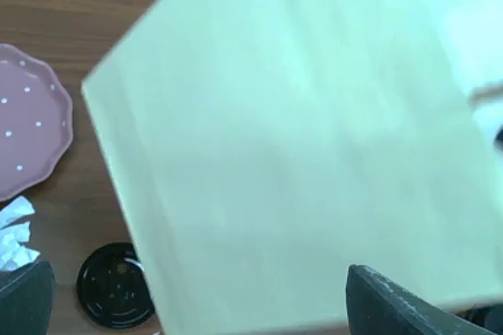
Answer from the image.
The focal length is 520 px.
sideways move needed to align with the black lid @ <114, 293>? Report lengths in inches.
4.3 in left, roughly.
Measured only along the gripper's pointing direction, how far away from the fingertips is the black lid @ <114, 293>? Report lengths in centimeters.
20.2 cm from the fingertips.
